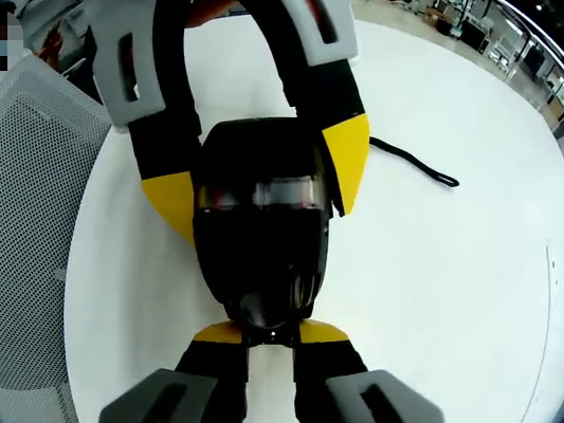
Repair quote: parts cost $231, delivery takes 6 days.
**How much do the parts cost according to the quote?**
$231

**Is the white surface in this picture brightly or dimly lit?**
Brightly lit

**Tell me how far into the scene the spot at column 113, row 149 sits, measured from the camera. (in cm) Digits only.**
17.3

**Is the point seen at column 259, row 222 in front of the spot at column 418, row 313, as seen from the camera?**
yep

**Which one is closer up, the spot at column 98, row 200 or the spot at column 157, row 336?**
spot at column 157, row 336

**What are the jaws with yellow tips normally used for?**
Gripping and holding objects

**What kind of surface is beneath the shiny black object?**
It is above a smooth white tabletop with a curved edge.

